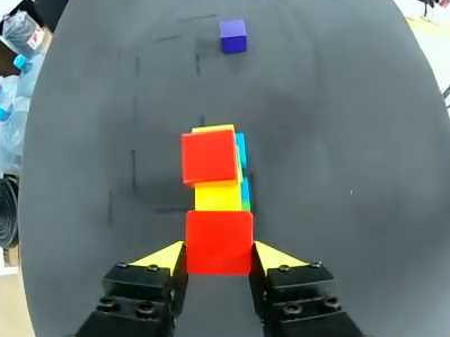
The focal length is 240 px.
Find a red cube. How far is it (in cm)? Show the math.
Pixel: (218, 240)
Opposite edges: (186, 242), (253, 242)
Span in pixels = 253 - 186 = 67 px
True span: about 3.1 cm
Distance = focal length * true span / span in pixels = 240 * 3.1 / 67 = 11.1 cm
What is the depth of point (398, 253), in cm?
20.3
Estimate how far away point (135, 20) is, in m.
0.326
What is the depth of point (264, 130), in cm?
25.8
